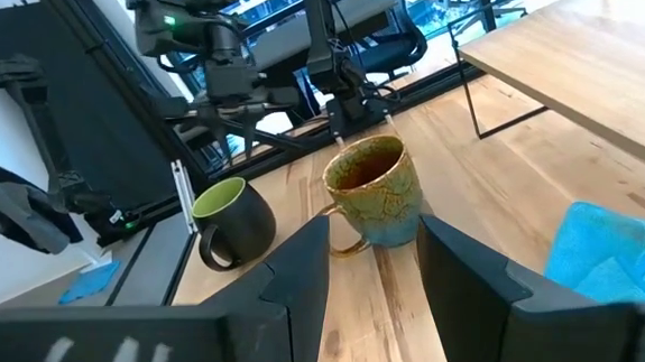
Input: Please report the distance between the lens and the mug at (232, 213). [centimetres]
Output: Close to 48.1cm.
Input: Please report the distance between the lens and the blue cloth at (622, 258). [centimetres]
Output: Close to 29.4cm.
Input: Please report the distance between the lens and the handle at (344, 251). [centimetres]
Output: Close to 45.6cm.
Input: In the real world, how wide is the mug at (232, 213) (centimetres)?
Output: The mug at (232, 213): about 10.1cm.
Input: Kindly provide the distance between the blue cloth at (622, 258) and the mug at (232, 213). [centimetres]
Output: ~41.8cm
